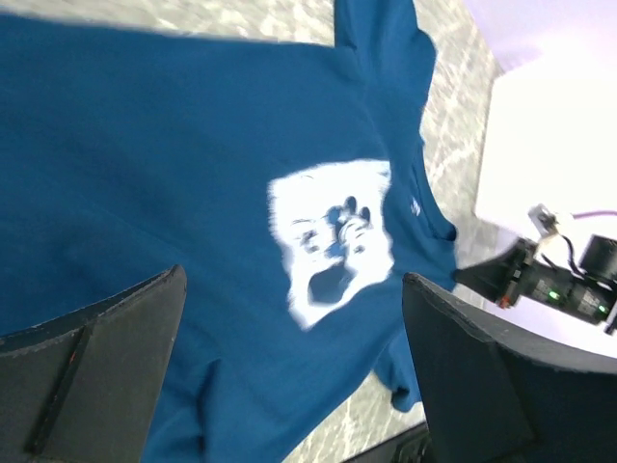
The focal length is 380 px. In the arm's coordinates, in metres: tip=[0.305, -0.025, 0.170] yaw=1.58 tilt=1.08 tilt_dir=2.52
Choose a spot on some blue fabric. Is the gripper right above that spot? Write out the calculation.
Blue fabric: pixel (260, 166)
Going straight down, the gripper lands at: (127, 243)
Gap right in the image ~ 0.117 m
Gap up in the image ~ 0.060 m
Image right, in the arm's axes = (cos(yaw), sin(yaw)) = (cos(1.58), sin(1.58)) = (-0.009, 1.000)
Image up, in the arm's axes = (-sin(yaw), cos(yaw)) = (-1.000, -0.009)
Move = gap right * image right + gap up * image up = 0.117 * (-0.009, 1.000) + 0.060 * (-1.000, -0.009) = (-0.061, 0.116) m
Target = tip + move = (0.305, -0.025) + (-0.061, 0.116) = (0.244, 0.091) m
Length of the move = sqrt((-0.061)**2 + 0.116**2) = 0.131 m
Lined up (within 0.02 m)? 0.131 >= 0.02, so no
